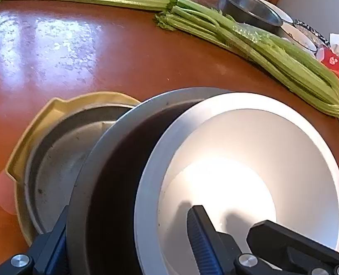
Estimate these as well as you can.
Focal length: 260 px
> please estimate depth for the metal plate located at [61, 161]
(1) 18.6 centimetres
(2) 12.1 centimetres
(1)
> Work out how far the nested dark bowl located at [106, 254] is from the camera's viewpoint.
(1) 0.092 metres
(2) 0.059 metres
(1)
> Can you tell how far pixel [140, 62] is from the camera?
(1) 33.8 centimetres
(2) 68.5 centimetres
(1)
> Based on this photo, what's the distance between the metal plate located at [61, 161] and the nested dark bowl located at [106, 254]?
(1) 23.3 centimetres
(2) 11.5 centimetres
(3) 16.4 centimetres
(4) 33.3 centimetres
(2)
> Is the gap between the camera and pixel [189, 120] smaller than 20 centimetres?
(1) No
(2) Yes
(2)
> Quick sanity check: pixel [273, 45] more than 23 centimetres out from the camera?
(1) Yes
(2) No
(1)
